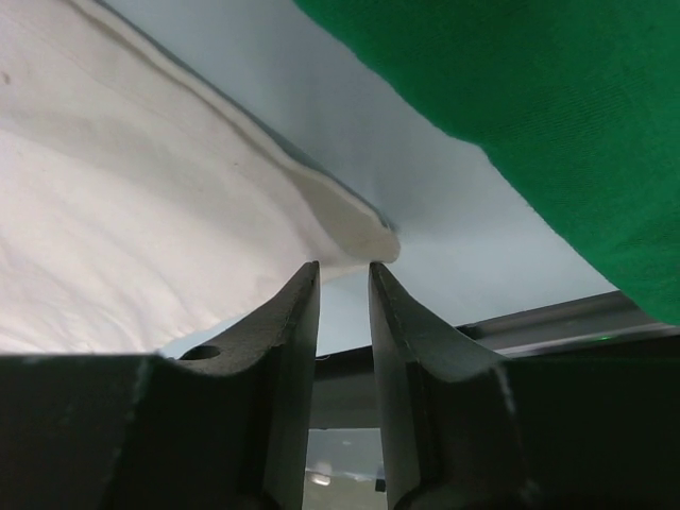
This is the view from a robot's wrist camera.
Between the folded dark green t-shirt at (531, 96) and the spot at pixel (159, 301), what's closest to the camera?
folded dark green t-shirt at (531, 96)

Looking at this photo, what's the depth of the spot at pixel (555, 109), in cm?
9.4

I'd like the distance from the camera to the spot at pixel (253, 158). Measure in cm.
15.0

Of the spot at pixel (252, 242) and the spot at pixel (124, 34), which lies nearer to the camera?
spot at pixel (124, 34)

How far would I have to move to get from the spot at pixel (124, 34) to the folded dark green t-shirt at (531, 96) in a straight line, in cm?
12.1

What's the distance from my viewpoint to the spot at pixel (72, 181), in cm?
17.7

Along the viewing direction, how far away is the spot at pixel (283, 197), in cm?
16.2

